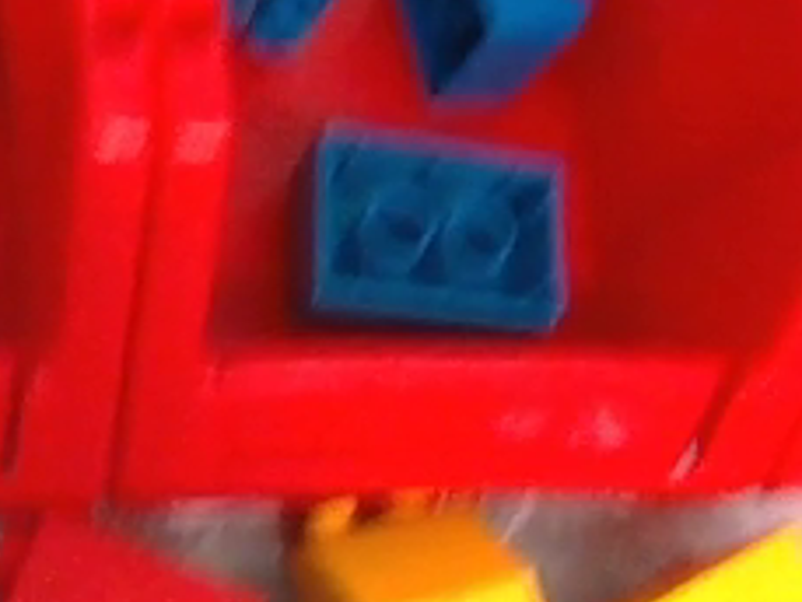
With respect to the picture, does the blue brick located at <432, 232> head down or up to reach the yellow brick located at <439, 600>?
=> Down
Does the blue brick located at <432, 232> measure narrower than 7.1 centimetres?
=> Yep
